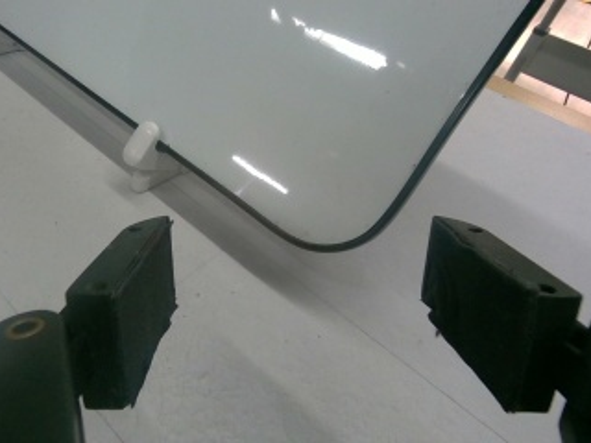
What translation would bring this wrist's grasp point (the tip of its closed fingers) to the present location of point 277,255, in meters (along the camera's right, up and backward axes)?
(-0.008, -0.010, -0.077)

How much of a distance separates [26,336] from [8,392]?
12 millimetres

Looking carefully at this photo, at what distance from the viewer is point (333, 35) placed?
161 mm

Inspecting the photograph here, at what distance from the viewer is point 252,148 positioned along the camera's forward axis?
0.169m

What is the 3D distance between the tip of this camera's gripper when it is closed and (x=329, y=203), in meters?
0.050

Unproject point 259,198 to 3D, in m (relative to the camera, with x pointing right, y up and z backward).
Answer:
(-0.015, 0.010, -0.168)

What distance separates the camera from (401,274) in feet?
0.652

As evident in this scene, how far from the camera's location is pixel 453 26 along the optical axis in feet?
0.486

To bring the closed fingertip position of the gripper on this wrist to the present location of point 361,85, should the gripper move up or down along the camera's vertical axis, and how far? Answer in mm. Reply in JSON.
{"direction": "up", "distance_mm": 59}

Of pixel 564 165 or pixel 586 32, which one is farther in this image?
pixel 586 32

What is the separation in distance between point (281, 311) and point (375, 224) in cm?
5.4

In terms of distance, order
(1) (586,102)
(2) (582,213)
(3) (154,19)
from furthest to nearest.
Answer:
1. (1) (586,102)
2. (2) (582,213)
3. (3) (154,19)

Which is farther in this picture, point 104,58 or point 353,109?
point 104,58

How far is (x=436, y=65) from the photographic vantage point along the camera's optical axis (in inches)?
5.86

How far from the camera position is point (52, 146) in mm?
208

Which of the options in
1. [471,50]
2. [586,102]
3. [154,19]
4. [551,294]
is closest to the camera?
[551,294]

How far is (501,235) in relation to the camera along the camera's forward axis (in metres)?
0.233

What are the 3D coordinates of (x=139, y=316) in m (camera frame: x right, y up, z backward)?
(-0.030, -0.018, -0.075)

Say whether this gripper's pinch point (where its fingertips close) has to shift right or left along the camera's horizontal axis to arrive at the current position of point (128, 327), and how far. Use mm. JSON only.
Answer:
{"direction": "left", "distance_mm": 30}

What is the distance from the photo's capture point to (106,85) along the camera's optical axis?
0.197 m

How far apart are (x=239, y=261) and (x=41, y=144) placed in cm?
12.9

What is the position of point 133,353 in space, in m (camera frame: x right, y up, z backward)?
(-0.030, -0.025, -0.072)

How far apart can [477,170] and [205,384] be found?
22.0 cm

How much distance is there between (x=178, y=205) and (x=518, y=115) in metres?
0.287

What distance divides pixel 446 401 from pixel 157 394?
0.355 feet

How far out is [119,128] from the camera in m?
0.229

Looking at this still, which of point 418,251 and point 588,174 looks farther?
point 588,174
